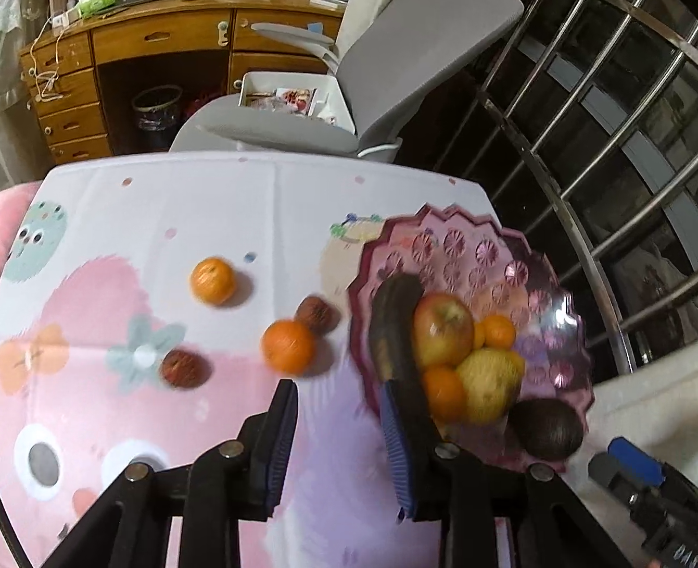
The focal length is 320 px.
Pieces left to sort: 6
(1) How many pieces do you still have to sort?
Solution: I still have 6 pieces to sort.
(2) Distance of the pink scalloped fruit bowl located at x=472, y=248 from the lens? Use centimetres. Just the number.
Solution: 32.7
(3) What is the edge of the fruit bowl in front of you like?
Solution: Scalloped and jagged
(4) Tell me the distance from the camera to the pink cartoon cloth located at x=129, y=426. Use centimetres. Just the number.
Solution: 19.5
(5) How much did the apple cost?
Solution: Can't tell from the photo
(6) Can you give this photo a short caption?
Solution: A robot gripper reaches over a colorful tablecloth toward a pink glass bowl of fruit.
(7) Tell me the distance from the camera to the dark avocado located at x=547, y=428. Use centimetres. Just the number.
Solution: 19.9
